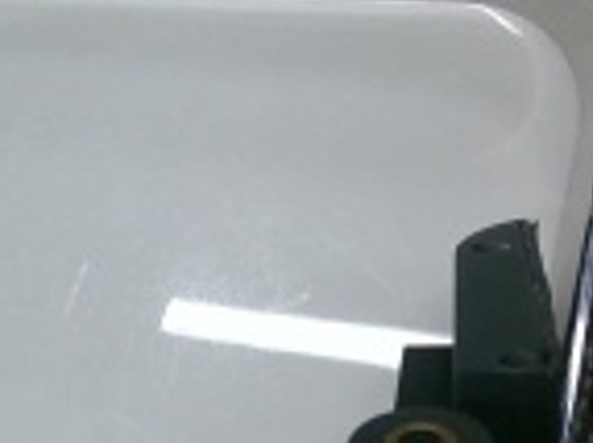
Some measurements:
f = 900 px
the point at x=85, y=296 to the point at x=163, y=200 straight line (meters):
0.017
estimated depth of the point at x=387, y=122 (meters):
0.126
the point at x=85, y=296 vs the point at x=375, y=308 closest:
point at x=375, y=308
the point at x=163, y=200 depth (meters):
0.137
proximity winner the point at x=425, y=416 vs the point at x=184, y=407:
point at x=425, y=416
the point at x=462, y=26 z-depth (meters):
0.131
real distance the point at x=375, y=308 to the point at x=387, y=122 (meters):
0.031
